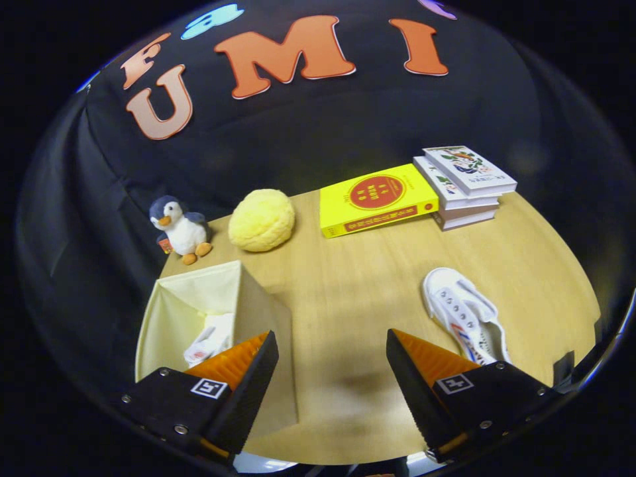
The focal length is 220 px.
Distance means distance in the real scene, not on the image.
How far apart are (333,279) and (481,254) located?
0.308m

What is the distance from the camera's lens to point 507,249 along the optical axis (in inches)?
12.65

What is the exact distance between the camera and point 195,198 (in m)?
0.804

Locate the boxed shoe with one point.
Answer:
(209,341)

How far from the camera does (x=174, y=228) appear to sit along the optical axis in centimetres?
51.9

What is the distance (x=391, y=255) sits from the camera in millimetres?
413

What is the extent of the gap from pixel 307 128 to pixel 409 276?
538mm

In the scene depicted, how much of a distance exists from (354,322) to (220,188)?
2.361 feet

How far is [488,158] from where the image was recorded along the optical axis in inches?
22.43

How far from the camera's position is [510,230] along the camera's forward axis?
350 millimetres

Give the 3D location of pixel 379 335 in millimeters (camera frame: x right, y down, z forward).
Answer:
(97, 176, 302)

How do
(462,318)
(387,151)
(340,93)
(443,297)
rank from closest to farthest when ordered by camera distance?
1. (462,318)
2. (443,297)
3. (340,93)
4. (387,151)

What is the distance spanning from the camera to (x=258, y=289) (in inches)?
10.97

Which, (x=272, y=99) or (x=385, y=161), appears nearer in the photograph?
(x=272, y=99)

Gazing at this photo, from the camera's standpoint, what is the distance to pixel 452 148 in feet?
1.655

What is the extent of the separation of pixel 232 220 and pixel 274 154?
0.319 meters

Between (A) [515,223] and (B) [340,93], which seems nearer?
(A) [515,223]

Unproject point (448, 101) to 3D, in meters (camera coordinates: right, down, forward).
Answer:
(0.394, -0.500, 0.451)
